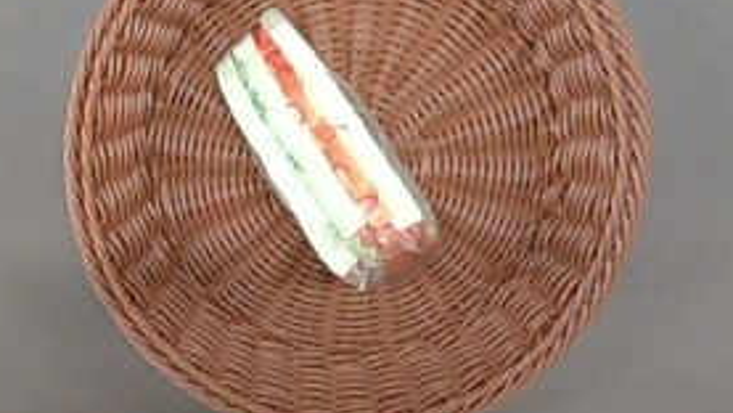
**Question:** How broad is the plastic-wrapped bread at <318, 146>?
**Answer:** 2.2 in

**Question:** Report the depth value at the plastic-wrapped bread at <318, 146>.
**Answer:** 18.6 in

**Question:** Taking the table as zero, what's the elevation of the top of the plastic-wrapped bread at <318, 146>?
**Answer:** 5.1 in

